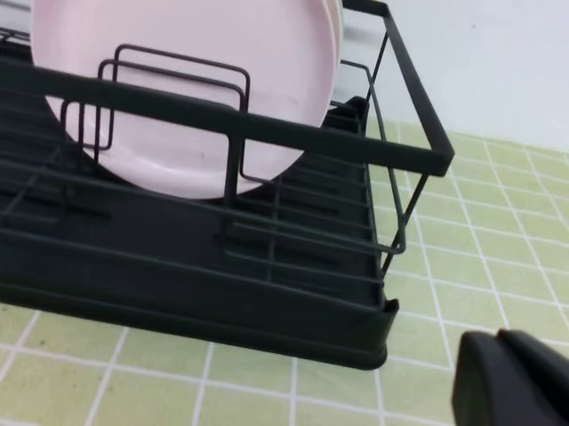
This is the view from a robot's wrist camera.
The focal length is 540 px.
In this picture, how far from the camera is the pink plate located at (178,83)? Roughly is fine. Don't use digits.
Answer:
thirty-six centimetres
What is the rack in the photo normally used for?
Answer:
Holding and drying dishes
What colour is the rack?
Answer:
The rack is black.
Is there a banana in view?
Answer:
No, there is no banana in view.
